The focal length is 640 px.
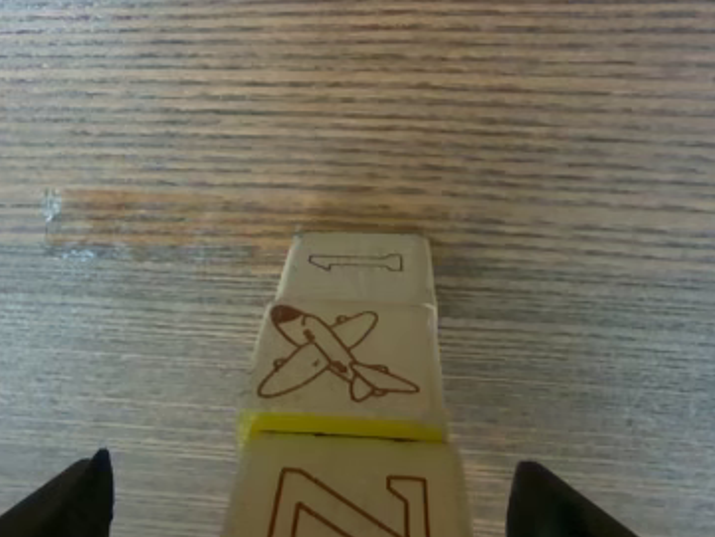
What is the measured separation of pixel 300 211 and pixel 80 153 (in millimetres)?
50

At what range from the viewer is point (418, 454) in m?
0.086

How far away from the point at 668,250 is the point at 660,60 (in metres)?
0.041

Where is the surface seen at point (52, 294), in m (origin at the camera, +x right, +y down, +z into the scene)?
(-0.075, 0.006, 0.153)

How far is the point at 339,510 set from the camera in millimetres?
78

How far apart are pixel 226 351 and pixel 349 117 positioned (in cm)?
6.6

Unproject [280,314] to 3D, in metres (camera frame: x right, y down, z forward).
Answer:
(-0.013, 0.008, 0.109)

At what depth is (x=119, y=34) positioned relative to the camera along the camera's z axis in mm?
125

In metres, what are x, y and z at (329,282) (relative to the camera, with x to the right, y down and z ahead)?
(-0.005, 0.003, 0.121)

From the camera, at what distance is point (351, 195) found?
0.455 feet

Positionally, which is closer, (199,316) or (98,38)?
(98,38)

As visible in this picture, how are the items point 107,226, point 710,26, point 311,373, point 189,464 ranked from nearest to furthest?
point 311,373 → point 710,26 → point 107,226 → point 189,464

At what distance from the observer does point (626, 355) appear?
0.155 meters

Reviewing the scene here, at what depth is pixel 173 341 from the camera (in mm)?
158

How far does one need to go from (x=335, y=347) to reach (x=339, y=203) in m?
0.047

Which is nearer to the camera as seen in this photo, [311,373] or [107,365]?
[311,373]

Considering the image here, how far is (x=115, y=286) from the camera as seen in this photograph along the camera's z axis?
15.1cm

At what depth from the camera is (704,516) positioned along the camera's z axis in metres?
0.178

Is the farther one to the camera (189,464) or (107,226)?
(189,464)

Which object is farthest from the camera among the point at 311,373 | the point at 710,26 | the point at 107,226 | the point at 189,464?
the point at 189,464

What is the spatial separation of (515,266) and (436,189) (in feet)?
0.085

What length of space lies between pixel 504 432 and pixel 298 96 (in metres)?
0.099

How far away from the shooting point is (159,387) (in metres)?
0.165
